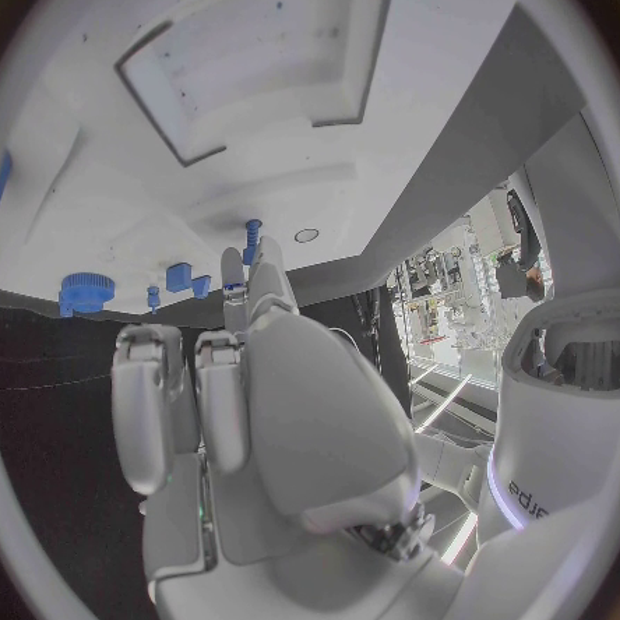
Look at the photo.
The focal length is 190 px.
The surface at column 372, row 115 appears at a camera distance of 0.065 m.
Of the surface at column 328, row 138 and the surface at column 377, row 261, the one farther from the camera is the surface at column 377, row 261.
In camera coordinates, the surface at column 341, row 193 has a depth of 0.120 m.
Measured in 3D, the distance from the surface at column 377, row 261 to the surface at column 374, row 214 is 0.184 m.
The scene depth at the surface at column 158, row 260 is 0.126 m.
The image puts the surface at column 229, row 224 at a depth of 0.117 m.
